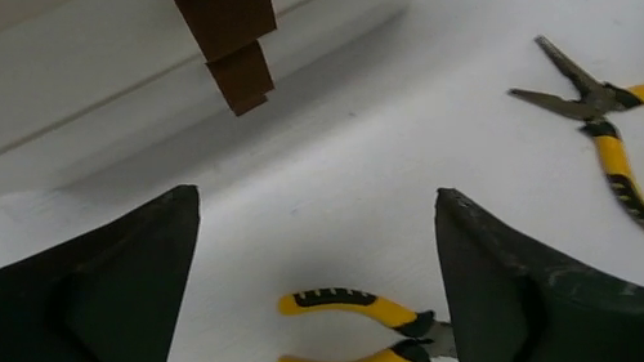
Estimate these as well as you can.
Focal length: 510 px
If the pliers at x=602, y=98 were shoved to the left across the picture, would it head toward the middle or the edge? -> the middle
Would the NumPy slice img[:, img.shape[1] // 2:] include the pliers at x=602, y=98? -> yes
